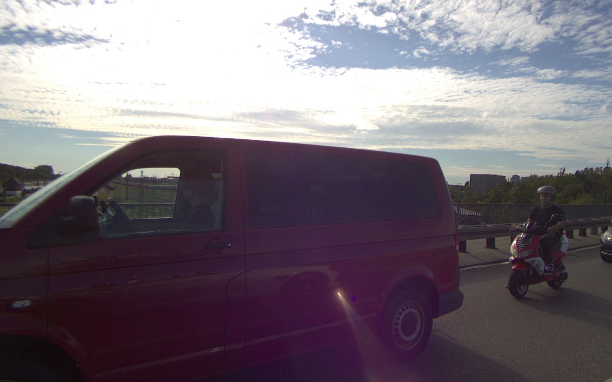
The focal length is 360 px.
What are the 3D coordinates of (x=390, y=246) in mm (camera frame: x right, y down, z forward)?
(758, 481, 3219)

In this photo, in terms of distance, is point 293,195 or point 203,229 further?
point 293,195

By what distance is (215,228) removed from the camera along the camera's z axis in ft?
8.14

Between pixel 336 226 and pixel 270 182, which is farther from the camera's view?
pixel 270 182

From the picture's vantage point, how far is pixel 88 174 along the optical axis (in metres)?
2.13

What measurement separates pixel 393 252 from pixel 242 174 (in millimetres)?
1529

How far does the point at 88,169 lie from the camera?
2.56 m

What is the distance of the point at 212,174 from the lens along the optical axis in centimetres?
262

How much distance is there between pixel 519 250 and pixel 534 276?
554 mm

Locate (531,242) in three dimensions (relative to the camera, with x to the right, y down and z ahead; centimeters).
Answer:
(352, 78, 558)

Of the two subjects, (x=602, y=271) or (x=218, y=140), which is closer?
(x=218, y=140)

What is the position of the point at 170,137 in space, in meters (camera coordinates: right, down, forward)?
(-0.92, -0.35, 2.45)

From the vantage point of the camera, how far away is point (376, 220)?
10.6ft

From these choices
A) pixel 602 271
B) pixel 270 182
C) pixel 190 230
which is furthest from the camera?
pixel 602 271

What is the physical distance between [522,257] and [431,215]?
303 cm

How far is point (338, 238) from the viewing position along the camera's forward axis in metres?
2.93

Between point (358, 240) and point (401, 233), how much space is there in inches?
21.2

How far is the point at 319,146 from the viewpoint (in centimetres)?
309

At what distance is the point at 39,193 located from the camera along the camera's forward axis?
2.02 metres

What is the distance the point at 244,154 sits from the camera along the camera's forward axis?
8.89ft

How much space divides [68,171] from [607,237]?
36.2ft

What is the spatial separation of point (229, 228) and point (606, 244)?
9.64 meters

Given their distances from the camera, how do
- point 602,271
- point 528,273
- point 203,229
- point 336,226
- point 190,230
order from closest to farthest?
point 190,230 → point 203,229 → point 336,226 → point 528,273 → point 602,271
